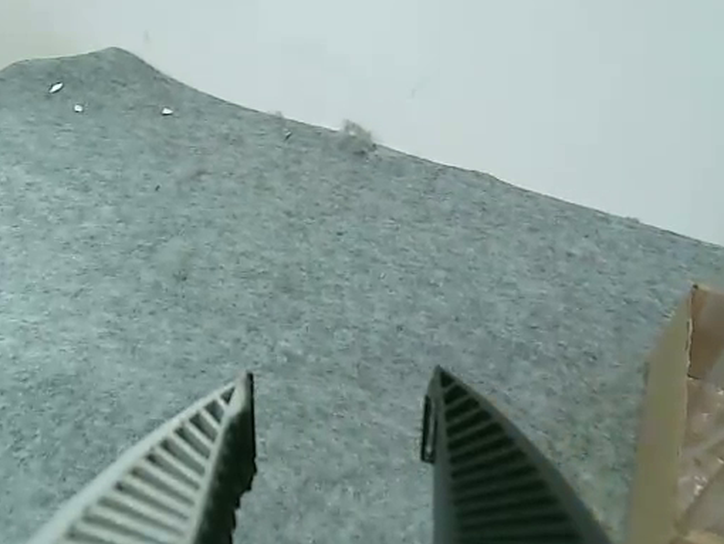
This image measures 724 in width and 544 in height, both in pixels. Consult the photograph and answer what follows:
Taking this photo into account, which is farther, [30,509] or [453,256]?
[453,256]

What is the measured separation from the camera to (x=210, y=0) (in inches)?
20.06

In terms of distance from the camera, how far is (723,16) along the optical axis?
1.280 feet

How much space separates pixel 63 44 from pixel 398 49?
33.1cm

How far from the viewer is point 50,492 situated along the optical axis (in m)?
0.240

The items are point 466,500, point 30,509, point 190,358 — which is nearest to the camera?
point 466,500

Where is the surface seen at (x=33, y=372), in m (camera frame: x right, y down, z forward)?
(-0.150, 0.046, 0.284)

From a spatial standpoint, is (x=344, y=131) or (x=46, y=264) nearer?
(x=46, y=264)

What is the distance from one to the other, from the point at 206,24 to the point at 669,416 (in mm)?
443

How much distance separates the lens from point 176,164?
1.492ft

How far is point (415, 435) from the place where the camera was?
0.943ft

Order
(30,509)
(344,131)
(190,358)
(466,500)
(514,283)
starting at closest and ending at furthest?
(466,500)
(30,509)
(190,358)
(514,283)
(344,131)

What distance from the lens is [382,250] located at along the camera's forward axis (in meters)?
0.403

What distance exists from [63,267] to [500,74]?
1.031 feet

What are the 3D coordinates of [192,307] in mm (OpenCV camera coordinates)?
(-90, 19, 336)

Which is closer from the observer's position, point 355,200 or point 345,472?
point 345,472

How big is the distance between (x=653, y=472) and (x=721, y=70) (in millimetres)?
270

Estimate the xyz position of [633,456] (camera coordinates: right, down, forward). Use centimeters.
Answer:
(12.3, 8.4, 29.7)

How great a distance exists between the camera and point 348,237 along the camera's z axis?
1.343ft

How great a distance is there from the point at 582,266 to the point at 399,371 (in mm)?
166

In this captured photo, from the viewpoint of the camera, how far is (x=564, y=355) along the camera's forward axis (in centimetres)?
34.7

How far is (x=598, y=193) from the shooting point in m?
0.476

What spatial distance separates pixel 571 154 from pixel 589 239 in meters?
0.066
